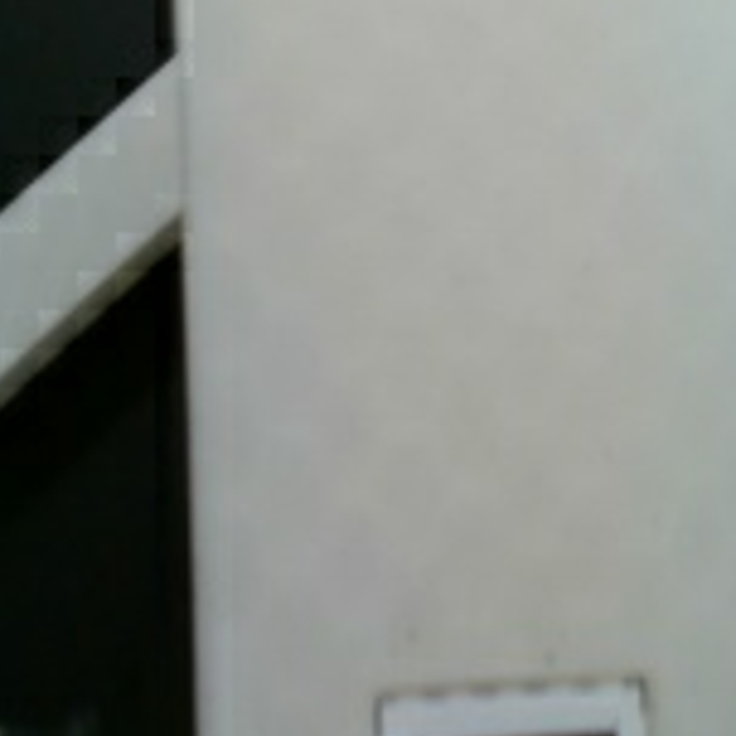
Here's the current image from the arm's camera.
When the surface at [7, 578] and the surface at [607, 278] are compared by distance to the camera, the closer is the surface at [607, 278].
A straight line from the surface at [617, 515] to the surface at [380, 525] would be 2 centimeters long.
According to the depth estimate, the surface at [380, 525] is 6 centimeters from the camera.
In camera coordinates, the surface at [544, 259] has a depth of 6 centimeters.
